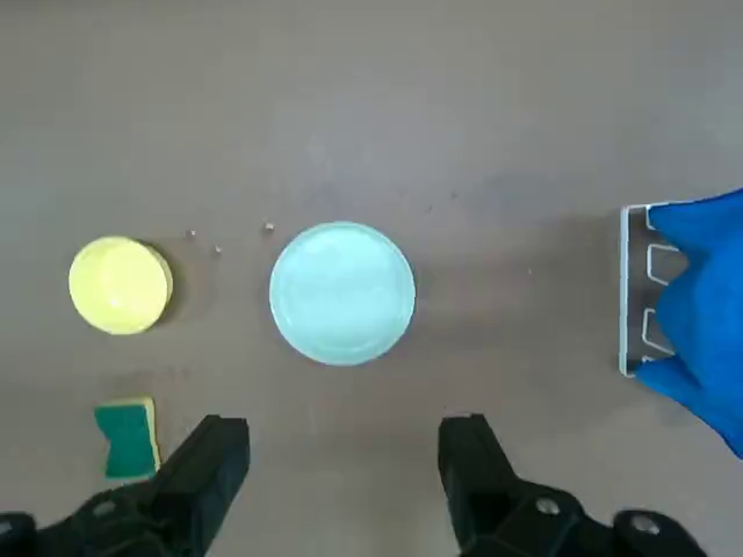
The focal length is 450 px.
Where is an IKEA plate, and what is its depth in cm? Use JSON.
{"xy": [341, 293], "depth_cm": 58.6}
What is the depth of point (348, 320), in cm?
59.1
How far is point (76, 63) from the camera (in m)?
0.543
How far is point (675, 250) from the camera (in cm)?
56.9
